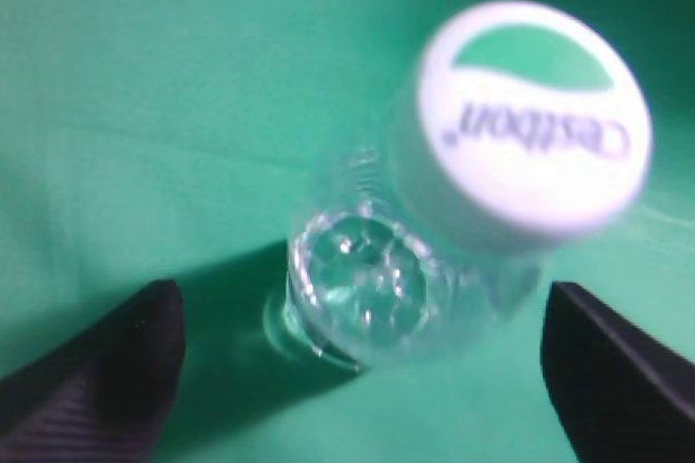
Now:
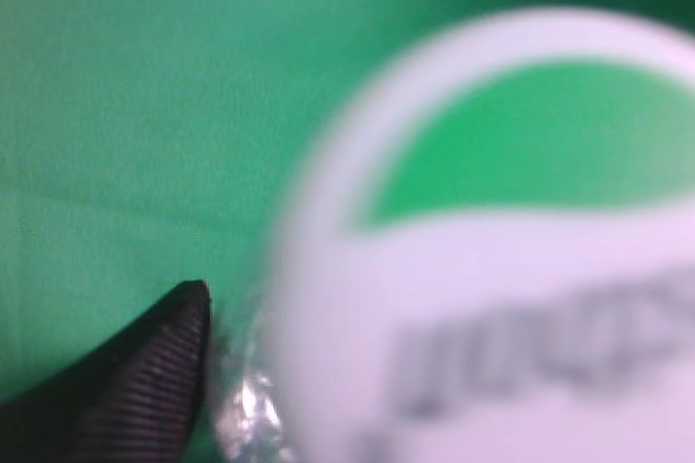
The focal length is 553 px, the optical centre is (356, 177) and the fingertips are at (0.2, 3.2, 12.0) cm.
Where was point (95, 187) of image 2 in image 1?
[129, 122]
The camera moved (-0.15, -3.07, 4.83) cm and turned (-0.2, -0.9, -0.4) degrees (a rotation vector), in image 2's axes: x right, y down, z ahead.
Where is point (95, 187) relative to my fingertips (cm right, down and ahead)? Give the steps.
Match in image 1: (129, 122)
Lens distortion: small
Without the rotation = (129, 122) rotated by (0.2, 0.9, 0.4) degrees = (139, 119)
Shift in y = 119 - 187 = -68 px
Pixels from centre = 119 - 177 = -58 px
Depth = (focal length × move down - pixels from centre × move ahead) / shift = (553 × (-3.07) - (-58) × 4.83) / (-68) = (-1697.71 - (-280.14)) / (-68) = -1417.57 / (-68) = 20.8 cm
Right of the camera = (x - centre x) × depth / focal length = (95 - 356) × 20.8 / 553 = -9.8 cm
Down from the camera = (y - centre y) × depth / focal length = (187 - 177) × 20.8 / 553 = 0.4 cm
From the fingertips = (right, down, depth) - fingertips = (-9.8, 0.4, 20.8) - (0.2, 3.2, 12.0) = (-10.0, -2.8, 8.8) cm
Would closing now pinch that exact spot? no
